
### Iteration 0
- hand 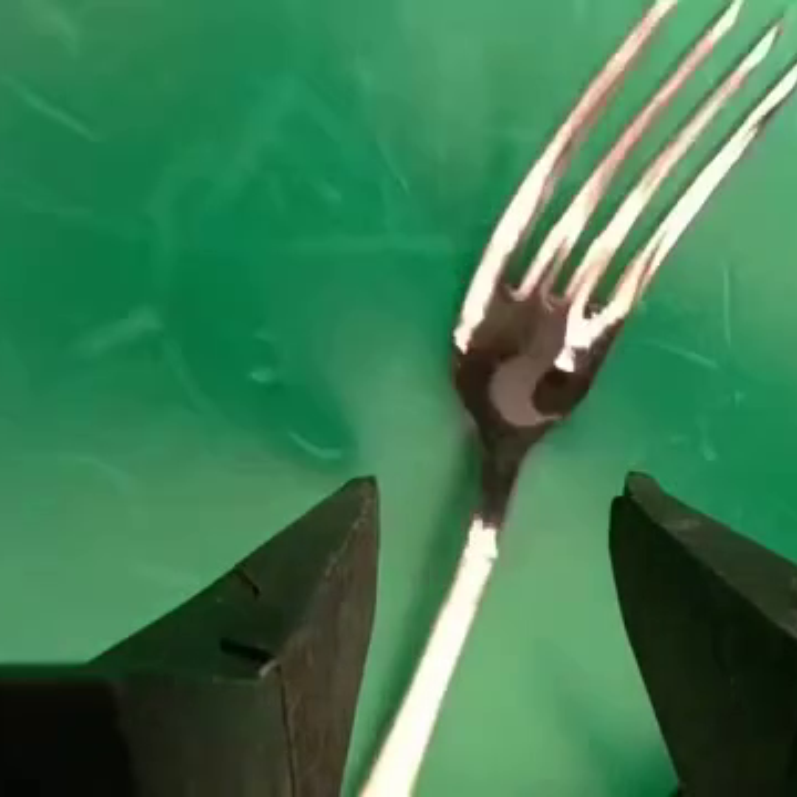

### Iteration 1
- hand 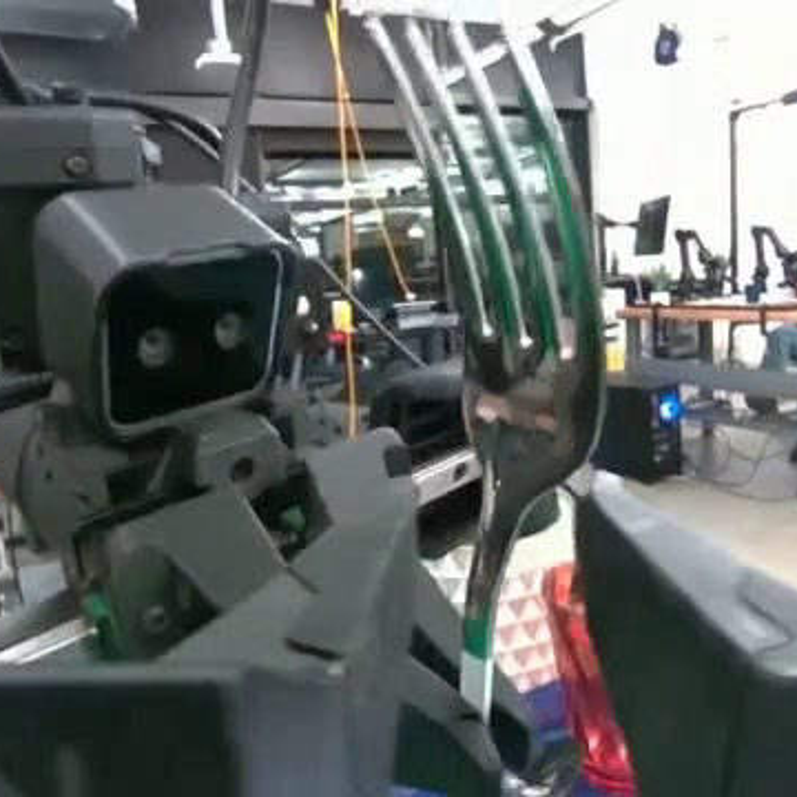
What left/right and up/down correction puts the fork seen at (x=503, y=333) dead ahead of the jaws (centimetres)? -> left 0.2 / up 2.8
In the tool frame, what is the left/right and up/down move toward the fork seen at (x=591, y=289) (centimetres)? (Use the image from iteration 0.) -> right 1.1 / up 3.3
